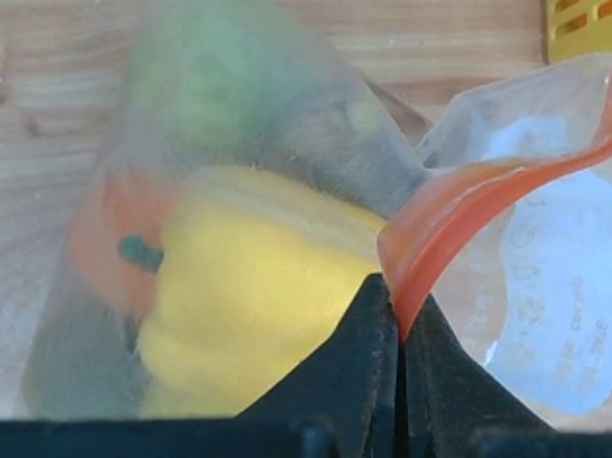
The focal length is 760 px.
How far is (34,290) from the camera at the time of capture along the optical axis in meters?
0.371

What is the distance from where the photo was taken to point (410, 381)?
9.7cm

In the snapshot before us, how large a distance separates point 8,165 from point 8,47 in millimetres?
56

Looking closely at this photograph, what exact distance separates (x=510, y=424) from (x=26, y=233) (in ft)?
1.073

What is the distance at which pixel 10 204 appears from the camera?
36.9 centimetres

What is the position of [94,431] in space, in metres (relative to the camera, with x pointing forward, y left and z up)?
(0.036, 0.010, -0.009)

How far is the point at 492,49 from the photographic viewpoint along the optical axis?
1.385ft

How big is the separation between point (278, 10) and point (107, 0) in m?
0.084

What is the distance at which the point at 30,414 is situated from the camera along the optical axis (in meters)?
0.363

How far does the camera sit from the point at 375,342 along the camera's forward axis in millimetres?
109

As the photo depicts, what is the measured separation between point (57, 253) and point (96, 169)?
43mm

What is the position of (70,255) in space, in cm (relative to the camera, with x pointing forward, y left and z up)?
(36.5, 10.7, -1.2)

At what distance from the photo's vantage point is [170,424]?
37 millimetres

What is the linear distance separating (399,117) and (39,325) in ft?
0.674

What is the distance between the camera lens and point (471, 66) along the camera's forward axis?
16.50 inches

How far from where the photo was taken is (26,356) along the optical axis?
368 millimetres

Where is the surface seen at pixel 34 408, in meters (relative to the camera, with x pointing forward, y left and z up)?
(0.359, 0.121, -0.080)
